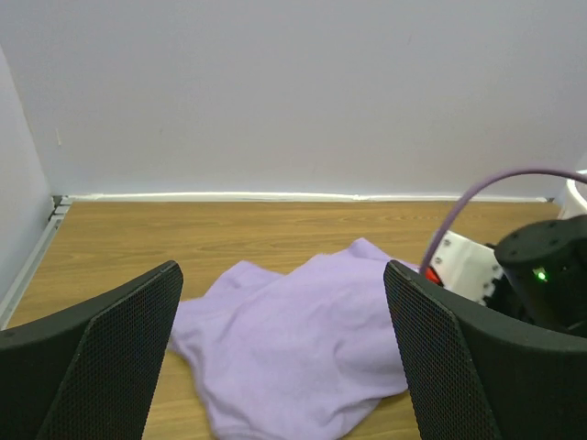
Estimate how far from the lens the lavender t-shirt @ [293, 358] is.
=> 0.453 metres
Let me know the depth of the spot at pixel [142, 148].
=> 0.667 metres
What is the depth value of the spot at pixel [212, 120]?
=> 0.660 metres
